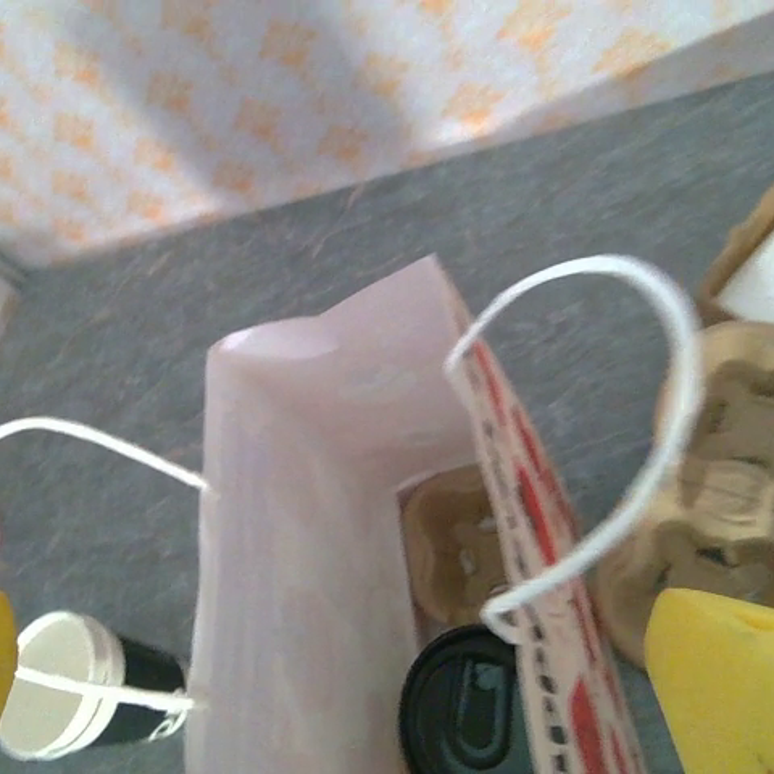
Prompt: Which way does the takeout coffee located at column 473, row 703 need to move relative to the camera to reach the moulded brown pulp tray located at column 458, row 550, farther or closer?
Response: Farther

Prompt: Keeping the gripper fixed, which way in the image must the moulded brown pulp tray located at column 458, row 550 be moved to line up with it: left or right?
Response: Left

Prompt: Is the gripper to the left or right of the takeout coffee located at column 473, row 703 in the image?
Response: Left

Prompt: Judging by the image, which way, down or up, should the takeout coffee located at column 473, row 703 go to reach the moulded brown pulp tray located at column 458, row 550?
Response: Up

